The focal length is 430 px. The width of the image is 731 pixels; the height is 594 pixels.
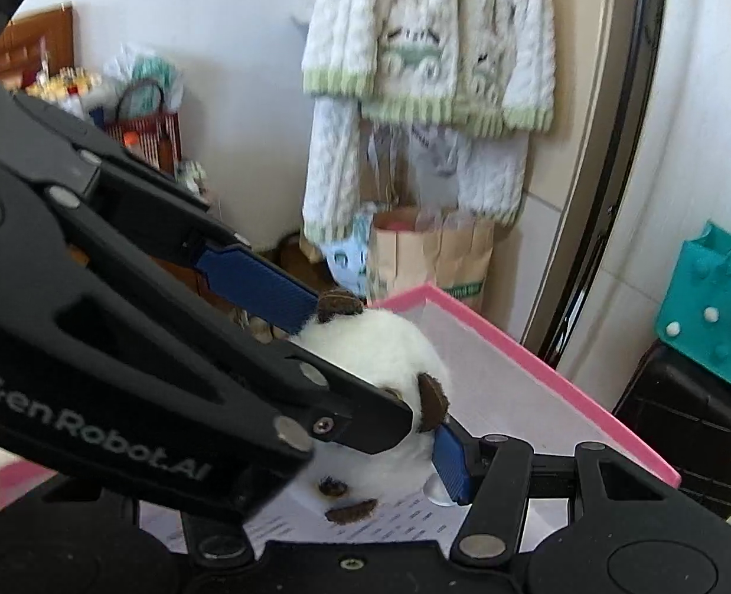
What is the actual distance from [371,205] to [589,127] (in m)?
0.682

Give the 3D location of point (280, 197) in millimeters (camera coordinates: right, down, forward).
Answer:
(-293, -349, 1496)

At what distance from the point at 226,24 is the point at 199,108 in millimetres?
272

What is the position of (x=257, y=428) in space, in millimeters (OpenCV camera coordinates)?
(-15, 19, 60)

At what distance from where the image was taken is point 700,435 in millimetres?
572

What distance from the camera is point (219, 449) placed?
5.6cm

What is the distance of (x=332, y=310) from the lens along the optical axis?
0.498ft

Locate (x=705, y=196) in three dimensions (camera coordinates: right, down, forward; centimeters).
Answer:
(65.5, -20.3, 64.7)

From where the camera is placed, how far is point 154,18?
93.9 centimetres

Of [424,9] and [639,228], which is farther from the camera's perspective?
[639,228]

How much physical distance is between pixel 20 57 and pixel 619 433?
138.5 cm

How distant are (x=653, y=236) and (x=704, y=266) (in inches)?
9.47

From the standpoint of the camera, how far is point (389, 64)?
0.744 m

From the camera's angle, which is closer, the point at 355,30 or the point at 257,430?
the point at 257,430

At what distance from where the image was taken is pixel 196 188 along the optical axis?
100.7 centimetres

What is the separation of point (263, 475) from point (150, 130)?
3.912 feet

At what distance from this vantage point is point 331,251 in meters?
1.276

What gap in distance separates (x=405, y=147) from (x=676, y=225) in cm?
88.9

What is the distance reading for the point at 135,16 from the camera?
2.975ft

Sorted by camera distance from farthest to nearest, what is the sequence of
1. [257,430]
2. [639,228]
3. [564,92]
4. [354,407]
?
[564,92] > [639,228] > [354,407] > [257,430]

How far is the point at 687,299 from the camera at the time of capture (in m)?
0.591

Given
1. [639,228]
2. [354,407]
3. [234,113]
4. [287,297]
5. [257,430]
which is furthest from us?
[234,113]

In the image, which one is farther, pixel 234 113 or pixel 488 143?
pixel 234 113
